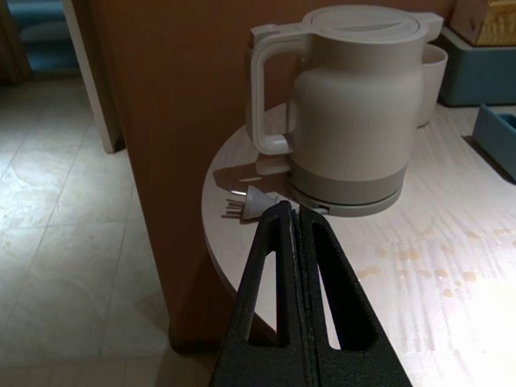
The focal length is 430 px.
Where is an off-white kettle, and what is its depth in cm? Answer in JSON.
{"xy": [346, 141], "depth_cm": 42.6}
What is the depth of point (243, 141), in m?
0.602
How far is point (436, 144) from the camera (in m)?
0.600
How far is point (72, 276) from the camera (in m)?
1.388
